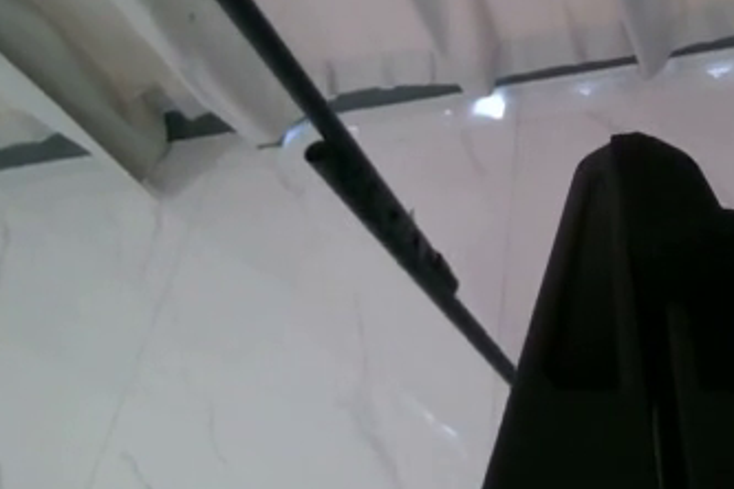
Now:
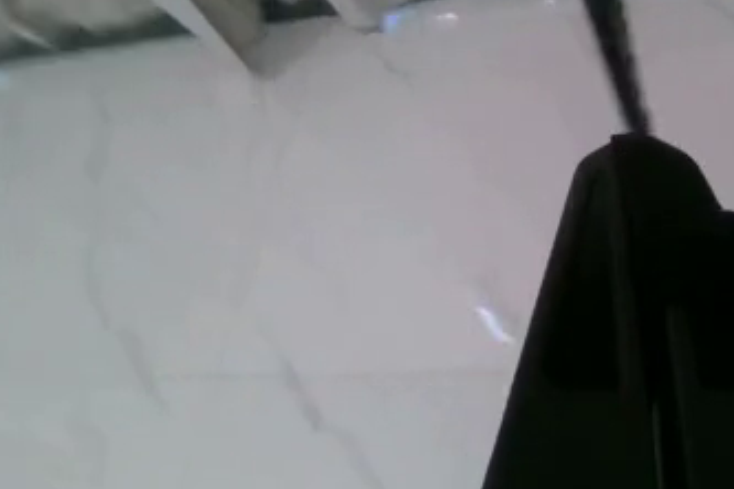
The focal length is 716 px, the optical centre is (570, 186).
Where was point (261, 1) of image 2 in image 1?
[165, 118]
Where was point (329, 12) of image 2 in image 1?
[228, 128]
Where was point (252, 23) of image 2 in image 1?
[155, 140]
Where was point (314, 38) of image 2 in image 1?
[214, 155]
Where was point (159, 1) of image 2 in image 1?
[47, 121]
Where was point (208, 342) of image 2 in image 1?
[75, 476]
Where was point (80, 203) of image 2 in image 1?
out of view
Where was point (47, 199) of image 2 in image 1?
out of view
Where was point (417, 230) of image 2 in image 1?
[294, 351]
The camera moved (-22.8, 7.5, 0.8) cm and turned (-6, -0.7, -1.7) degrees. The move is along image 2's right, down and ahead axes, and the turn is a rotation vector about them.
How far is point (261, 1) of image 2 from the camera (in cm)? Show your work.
Same point in image 1: (165, 118)
Lens distortion: small
With the camera's turn undone = (165, 118) rotated by (6, 0.7, 1.7) degrees = (173, 30)
Shift in x = 173 - 261 = -88 px
Pixels from centre = 173 - 570 = -397 px
Depth = (focal length × move right - pixels from centre × move ahead) / shift = (716 × (-22.8) - (-397) × 0.8) / (-88) = (-16324.8 - (-317.6)) / (-88) = -16007.2 / (-88) = 181.9 cm
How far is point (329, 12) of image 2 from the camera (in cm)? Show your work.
Same point in image 1: (228, 128)
Lens distortion: small
With the camera's turn undone = (228, 128) rotated by (6, 0.7, 1.7) degrees = (237, 42)
Shift in x = 237 - 329 = -92 px
Pixels from centre = 237 - 570 = -333 px
Depth = (focal length × move right - pixels from centre × move ahead) / shift = (716 × (-22.8) - (-333) × 0.8) / (-92) = (-16324.8 - (-266.4)) / (-92) = -16058.4 / (-92) = 174.5 cm
